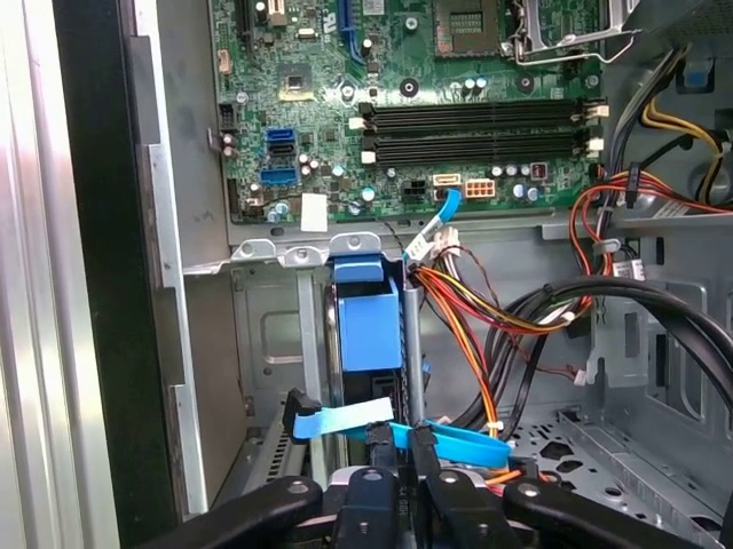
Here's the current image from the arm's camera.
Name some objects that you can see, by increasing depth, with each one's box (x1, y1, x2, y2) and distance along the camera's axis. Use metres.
- black cable bundle: [455, 276, 733, 440], 0.203 m
- orange and red wires: [426, 287, 498, 437], 0.252 m
- orange and red wires: [413, 265, 570, 336], 0.257 m
- orange and red wires: [569, 172, 731, 276], 0.264 m
- black cable bundle: [599, 49, 683, 238], 0.280 m
- green motherboard: [212, 0, 600, 223], 0.288 m
- black RAM slot: [373, 133, 584, 166], 0.294 m

